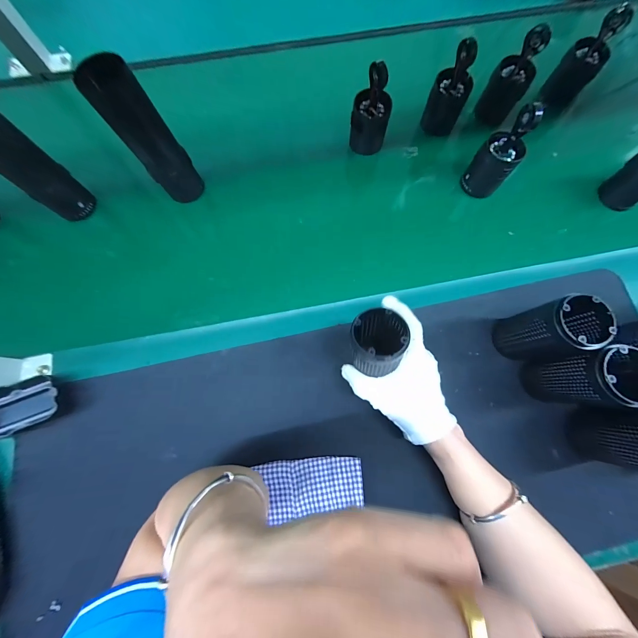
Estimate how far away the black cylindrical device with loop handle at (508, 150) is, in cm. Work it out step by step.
Opposite edges: (543, 105), (466, 194)
Physical size ≈ 16.0 cm
Apparent size = √((543 - 466)² + (194 - 105)²) = 118 px
Focal length ≈ 270 px
Depth = focal length · physical size / apparent size = 270 · 16.0 / 118 = 36.6 cm
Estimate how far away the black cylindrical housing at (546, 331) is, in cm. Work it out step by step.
Opposite edges: (494, 346), (613, 314)
Physical size ≈ 13.6 cm
Apparent size = √((613 - 494)² + (346 - 314)²) = 123 px
Depth = focal length · physical size / apparent size = 270 · 13.6 / 123 = 29.9 cm
